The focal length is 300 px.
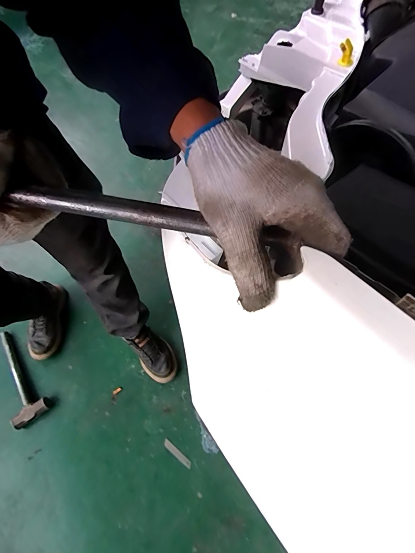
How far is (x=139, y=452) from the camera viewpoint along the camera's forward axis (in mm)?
885

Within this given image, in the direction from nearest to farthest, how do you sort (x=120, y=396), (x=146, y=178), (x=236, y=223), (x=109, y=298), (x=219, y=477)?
(x=236, y=223)
(x=109, y=298)
(x=219, y=477)
(x=120, y=396)
(x=146, y=178)

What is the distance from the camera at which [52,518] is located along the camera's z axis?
2.682 feet

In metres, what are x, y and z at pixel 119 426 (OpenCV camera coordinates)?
(-0.275, 0.469, 0.922)

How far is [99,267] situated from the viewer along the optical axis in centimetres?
65.2

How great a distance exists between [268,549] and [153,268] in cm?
91.7

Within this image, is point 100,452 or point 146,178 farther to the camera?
point 146,178

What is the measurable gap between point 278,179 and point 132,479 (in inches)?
38.06

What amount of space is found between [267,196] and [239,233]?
31 millimetres

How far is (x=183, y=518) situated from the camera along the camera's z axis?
0.81 meters

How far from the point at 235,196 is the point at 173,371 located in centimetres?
83.8

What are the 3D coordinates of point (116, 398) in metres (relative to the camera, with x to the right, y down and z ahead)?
(-0.297, 0.396, 0.958)

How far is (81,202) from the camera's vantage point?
0.23 m

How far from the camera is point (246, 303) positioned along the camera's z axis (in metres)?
0.21

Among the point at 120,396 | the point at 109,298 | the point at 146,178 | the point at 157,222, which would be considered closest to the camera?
the point at 157,222

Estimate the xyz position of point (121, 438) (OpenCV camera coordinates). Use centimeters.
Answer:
(-26.4, 49.8, 90.4)

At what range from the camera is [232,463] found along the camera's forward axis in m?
0.32

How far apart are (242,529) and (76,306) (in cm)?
85.6

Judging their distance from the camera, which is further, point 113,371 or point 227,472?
point 113,371

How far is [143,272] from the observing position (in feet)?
3.77

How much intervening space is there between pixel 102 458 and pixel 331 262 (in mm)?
973

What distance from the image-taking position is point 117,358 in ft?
3.34

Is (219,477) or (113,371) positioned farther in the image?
(113,371)
